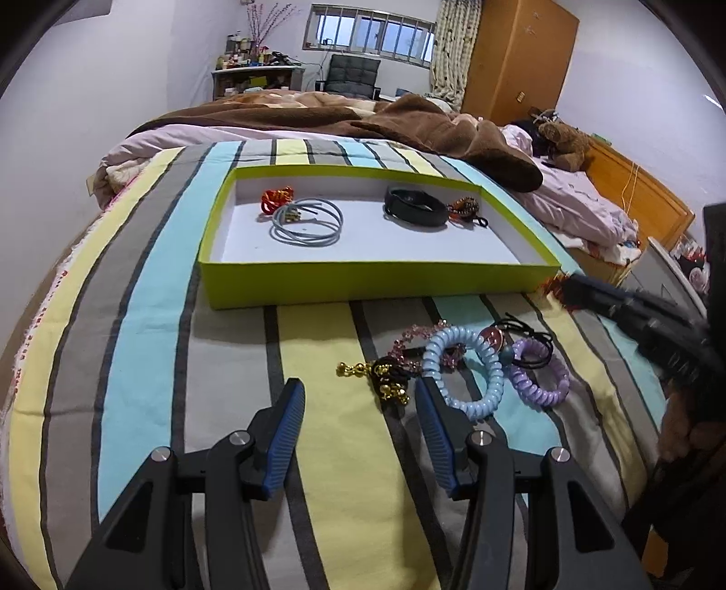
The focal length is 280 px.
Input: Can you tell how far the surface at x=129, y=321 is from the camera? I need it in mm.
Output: 129 mm
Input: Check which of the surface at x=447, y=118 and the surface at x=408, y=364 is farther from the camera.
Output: The surface at x=447, y=118
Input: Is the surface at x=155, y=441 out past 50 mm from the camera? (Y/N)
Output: Y
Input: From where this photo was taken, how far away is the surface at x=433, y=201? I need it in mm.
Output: 271 mm
